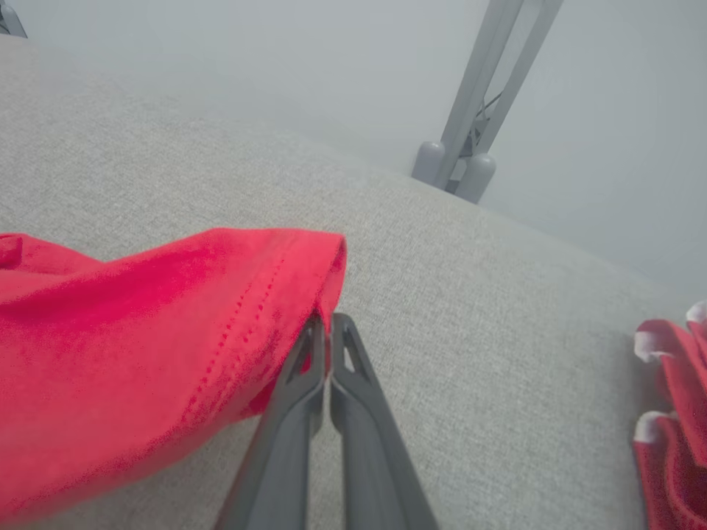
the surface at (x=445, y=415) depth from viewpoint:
167 millimetres
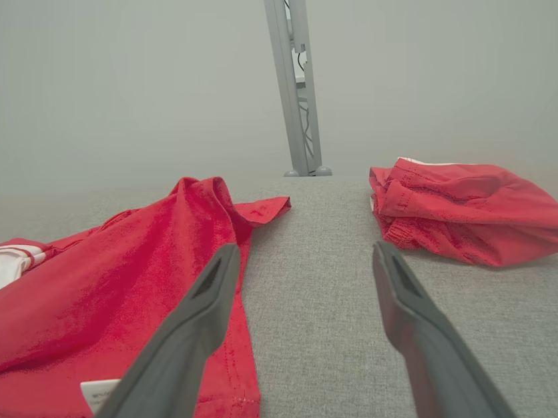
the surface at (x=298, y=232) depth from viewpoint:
325 millimetres
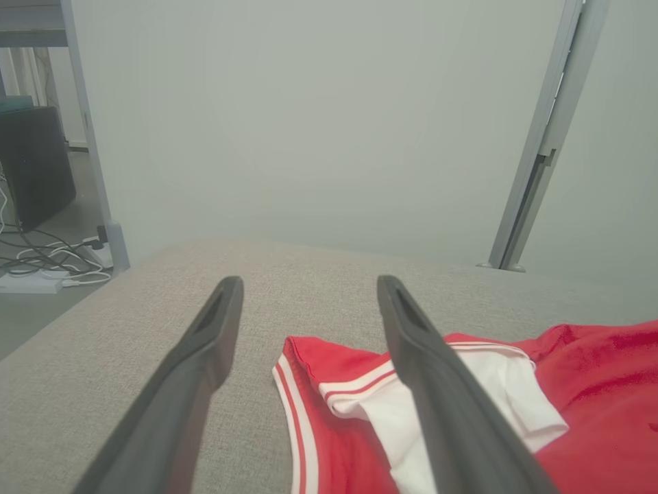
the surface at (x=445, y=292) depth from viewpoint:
396 millimetres
